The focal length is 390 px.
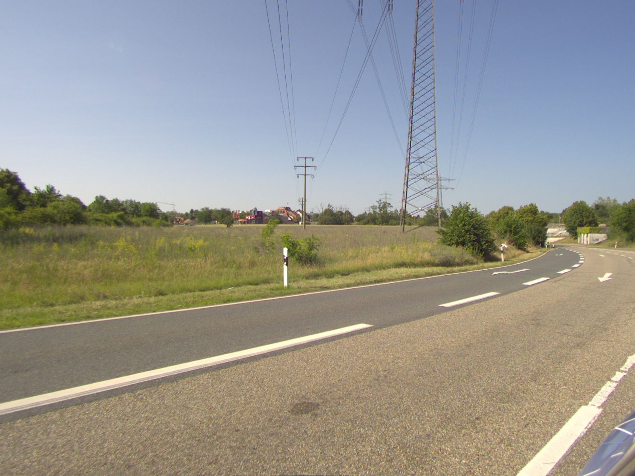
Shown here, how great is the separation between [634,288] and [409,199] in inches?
2299

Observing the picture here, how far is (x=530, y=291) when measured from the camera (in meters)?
10.9

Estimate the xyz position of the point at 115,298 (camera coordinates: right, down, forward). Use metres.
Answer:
(-4.73, 1.35, 9.19)

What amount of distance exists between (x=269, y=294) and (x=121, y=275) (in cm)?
529

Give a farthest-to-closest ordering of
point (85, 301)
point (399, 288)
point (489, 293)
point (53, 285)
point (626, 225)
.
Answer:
point (626, 225) → point (399, 288) → point (489, 293) → point (53, 285) → point (85, 301)

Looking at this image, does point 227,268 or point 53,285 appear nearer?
point 53,285

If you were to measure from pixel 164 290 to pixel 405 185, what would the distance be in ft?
189

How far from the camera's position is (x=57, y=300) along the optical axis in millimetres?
8557

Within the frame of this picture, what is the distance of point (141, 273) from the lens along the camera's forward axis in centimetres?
1227

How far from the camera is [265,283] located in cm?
1227

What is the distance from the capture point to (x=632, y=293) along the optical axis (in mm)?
10654

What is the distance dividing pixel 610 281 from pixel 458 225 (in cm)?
1580

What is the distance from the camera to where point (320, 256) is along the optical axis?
61.8 ft

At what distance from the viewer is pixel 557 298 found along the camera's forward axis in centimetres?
980

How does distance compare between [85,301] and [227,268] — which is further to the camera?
[227,268]

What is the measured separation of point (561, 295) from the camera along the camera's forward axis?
33.8 feet

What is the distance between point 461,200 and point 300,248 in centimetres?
1794

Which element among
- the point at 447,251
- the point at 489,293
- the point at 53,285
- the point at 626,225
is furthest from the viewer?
the point at 626,225

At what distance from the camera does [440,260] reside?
21213mm

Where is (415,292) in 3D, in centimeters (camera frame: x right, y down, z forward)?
(261, 140, 1056)

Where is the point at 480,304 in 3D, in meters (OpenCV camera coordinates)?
(3.59, 1.41, 8.74)

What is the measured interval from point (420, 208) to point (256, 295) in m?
56.8

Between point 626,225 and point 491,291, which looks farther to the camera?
point 626,225
